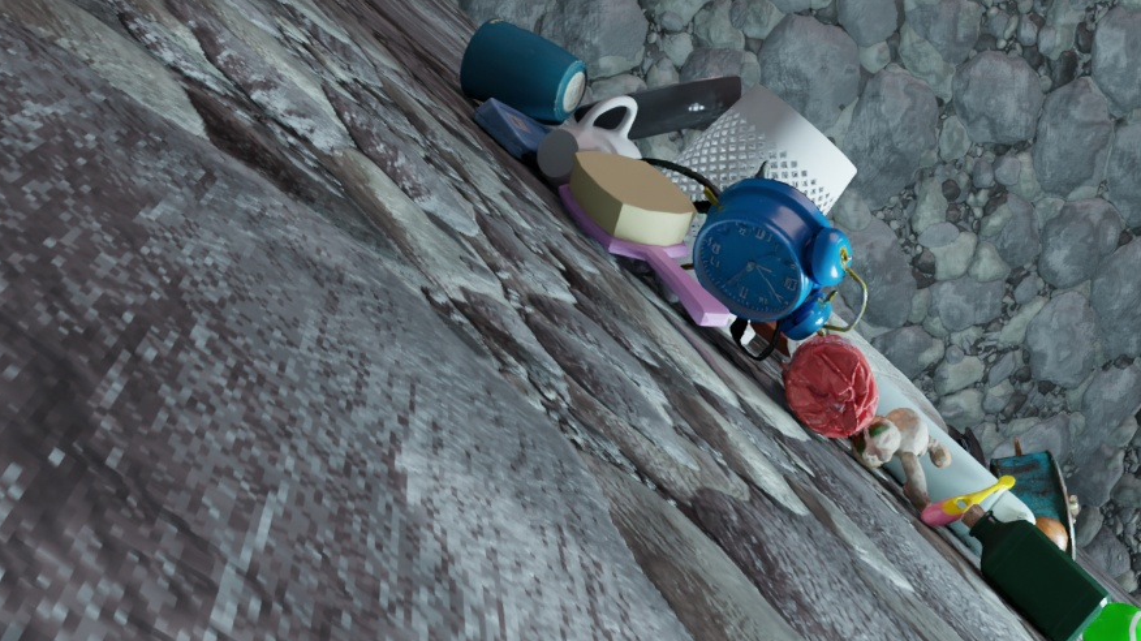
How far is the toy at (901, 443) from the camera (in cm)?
104.4
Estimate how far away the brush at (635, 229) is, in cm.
95.8
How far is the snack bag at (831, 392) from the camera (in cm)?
101.6
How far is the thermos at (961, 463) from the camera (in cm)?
114.9
